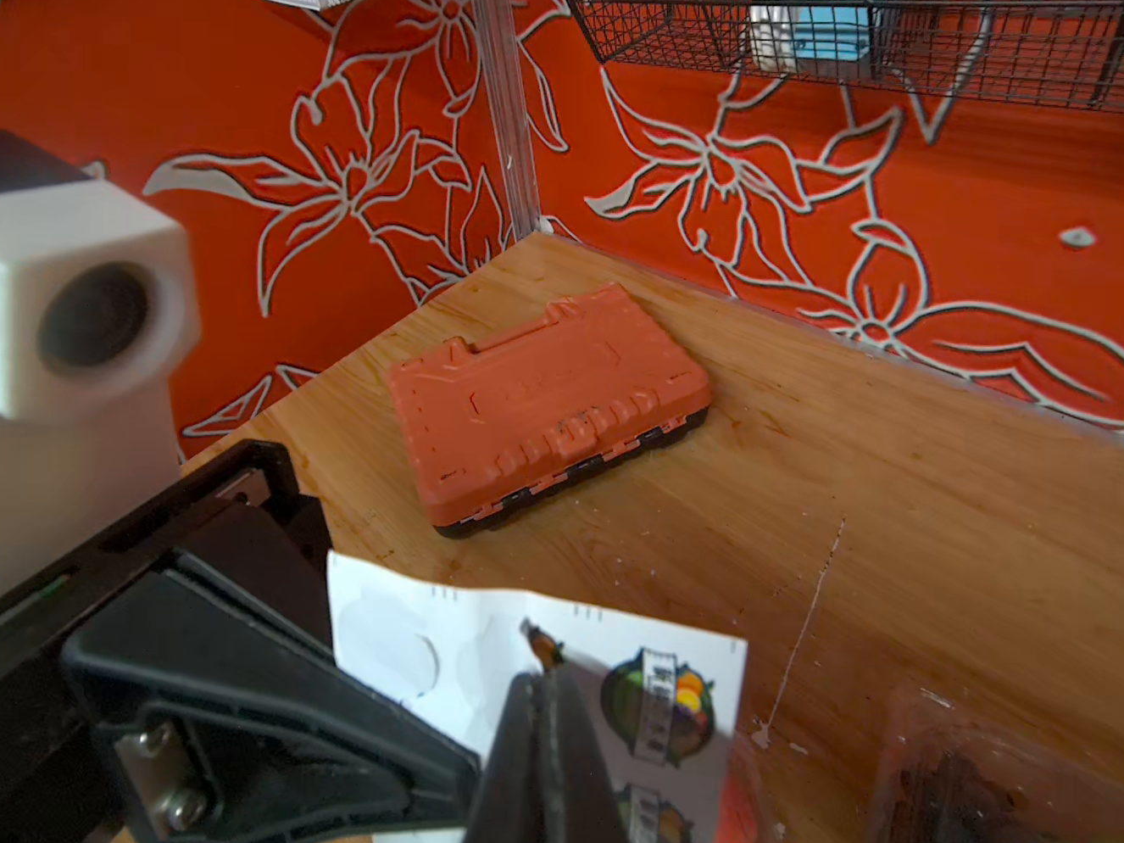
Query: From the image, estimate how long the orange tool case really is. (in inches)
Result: 10.3
